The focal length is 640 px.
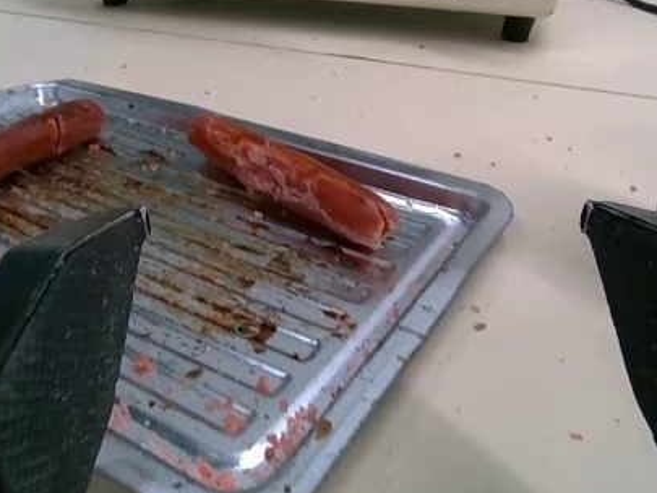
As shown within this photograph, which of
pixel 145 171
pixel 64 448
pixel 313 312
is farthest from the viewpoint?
pixel 145 171

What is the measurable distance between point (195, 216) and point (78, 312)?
0.460 feet

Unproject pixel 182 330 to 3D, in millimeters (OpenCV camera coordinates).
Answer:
(-37, 21, 166)

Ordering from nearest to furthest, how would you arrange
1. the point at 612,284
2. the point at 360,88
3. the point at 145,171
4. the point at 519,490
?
the point at 612,284, the point at 519,490, the point at 145,171, the point at 360,88

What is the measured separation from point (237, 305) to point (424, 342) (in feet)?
0.17

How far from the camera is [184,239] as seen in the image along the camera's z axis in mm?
203

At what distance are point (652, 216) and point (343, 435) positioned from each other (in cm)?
7.4

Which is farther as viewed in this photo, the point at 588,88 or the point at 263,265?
the point at 588,88

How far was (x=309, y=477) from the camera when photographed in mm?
124

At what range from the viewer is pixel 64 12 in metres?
0.46

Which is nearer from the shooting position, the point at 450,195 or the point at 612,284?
the point at 612,284

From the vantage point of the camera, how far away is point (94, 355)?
0.08 m

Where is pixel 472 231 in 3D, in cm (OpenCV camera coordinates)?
(4.6, -0.5, 20.4)

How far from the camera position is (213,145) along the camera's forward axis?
22.8cm

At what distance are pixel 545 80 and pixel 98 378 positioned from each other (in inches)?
13.22

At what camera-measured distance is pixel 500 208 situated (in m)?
0.21

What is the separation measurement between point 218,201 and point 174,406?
95mm

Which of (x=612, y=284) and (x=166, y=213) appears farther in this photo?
(x=166, y=213)

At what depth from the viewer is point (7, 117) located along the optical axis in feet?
0.92

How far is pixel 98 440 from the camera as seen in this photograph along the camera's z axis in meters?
0.08

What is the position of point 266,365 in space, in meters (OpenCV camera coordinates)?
(-0.014, 0.028, 0.153)

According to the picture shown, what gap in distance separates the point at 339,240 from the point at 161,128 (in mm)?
113

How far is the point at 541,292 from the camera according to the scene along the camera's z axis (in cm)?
18.8
